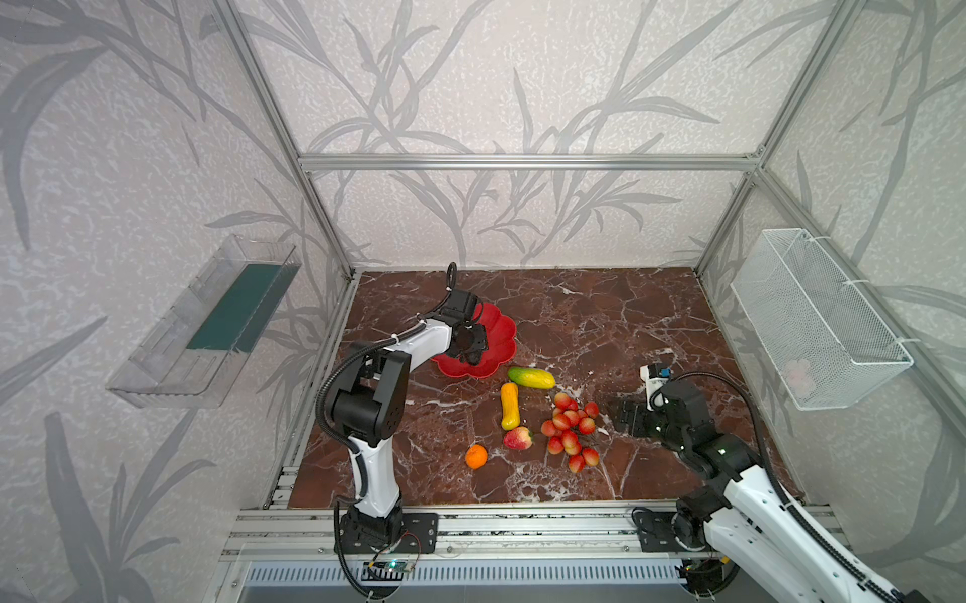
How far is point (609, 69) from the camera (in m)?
0.823
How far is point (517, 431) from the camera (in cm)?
85.4
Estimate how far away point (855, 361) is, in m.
0.598
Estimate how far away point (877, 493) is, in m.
0.692
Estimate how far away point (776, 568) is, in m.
0.538
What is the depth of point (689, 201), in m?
1.094
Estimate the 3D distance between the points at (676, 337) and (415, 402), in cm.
75.3
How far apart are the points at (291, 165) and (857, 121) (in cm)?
125.2
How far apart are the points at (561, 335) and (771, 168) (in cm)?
69.8
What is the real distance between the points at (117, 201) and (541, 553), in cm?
92.9
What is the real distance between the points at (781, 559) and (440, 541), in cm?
58.7
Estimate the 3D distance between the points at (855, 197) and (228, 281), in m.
1.270
